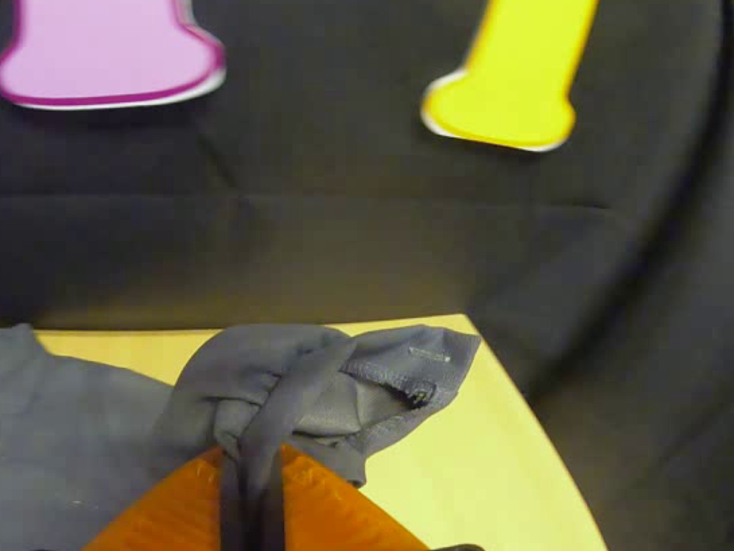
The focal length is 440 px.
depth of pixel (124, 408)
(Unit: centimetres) 32.1cm
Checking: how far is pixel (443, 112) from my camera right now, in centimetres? 29.0cm
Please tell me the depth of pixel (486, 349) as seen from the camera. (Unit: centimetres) 51.1cm
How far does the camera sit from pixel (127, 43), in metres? 0.183m
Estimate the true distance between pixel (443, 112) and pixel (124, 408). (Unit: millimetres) 380mm
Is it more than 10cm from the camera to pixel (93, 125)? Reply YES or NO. YES
